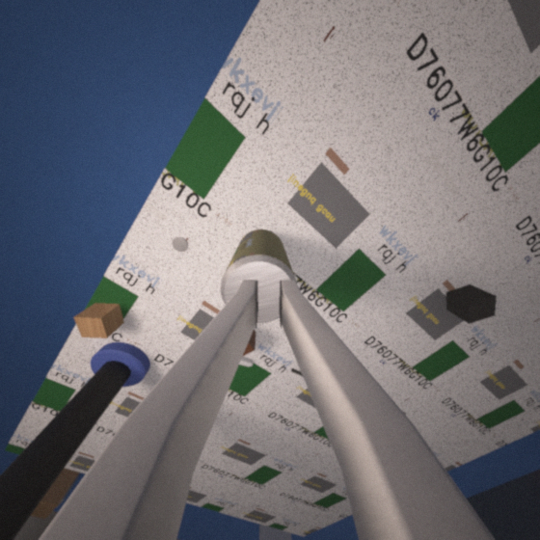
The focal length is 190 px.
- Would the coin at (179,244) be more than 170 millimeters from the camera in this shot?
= yes
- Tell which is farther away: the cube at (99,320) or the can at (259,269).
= cube
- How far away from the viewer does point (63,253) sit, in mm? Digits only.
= 1084
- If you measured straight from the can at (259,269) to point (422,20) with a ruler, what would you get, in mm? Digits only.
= 294
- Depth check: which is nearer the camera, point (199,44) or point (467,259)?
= point (467,259)
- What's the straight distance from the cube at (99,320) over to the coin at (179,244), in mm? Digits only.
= 158
